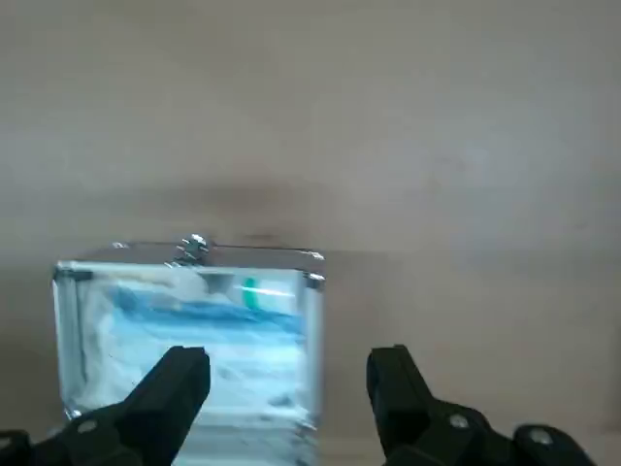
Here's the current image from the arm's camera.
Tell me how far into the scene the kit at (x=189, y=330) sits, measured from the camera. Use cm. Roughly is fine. 37
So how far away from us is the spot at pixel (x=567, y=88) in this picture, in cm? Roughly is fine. 42
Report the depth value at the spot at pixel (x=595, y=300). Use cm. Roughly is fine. 46
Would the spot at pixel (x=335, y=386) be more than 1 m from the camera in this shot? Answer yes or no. No
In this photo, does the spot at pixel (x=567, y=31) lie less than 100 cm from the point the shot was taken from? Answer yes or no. Yes
